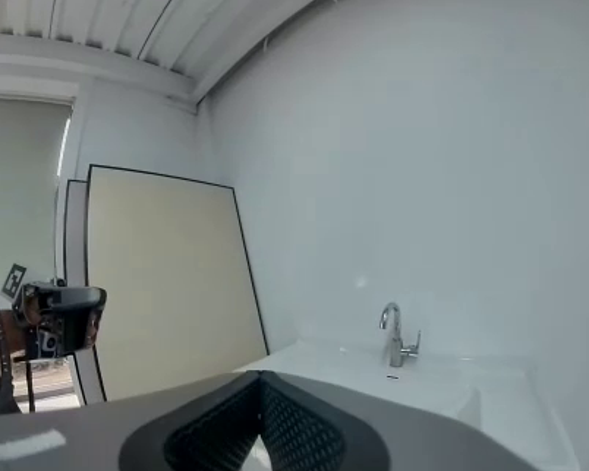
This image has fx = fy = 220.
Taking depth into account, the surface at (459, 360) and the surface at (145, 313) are 52.0 inches apart.
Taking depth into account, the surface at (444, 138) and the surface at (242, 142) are 47.6 inches apart.
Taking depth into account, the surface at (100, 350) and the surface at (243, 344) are 29.3 inches apart.
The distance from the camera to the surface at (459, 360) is 26.9 inches.
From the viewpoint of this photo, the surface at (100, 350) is 24.2 inches away.
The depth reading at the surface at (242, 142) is 58.9 inches.
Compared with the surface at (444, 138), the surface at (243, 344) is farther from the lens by 14.0 inches.
